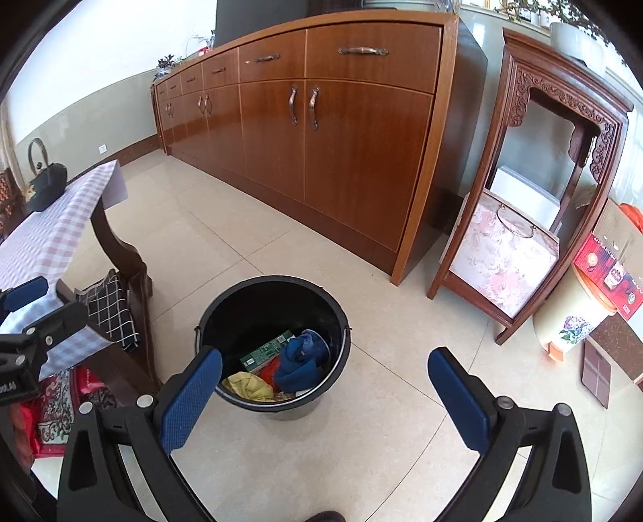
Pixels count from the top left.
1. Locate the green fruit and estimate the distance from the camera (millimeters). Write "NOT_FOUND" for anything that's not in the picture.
NOT_FOUND
2. The green box is how far from the camera? Roughly is fine. Write "NOT_FOUND" for anything that's not in the picture.
Approximately 498 millimeters.
3. Tell me if the spot at (343, 161) is nearer to the camera than 300 millimeters.
no
4. Range to the blue cloth? Roughly is fine. Write "NOT_FOUND" for anything that's not in the picture.
Around 419 millimeters.
5. Point to a yellow cloth, then give the depth in millimeters. Write "NOT_FOUND" for anything that's not in the picture.
(249, 386), 395 millimeters
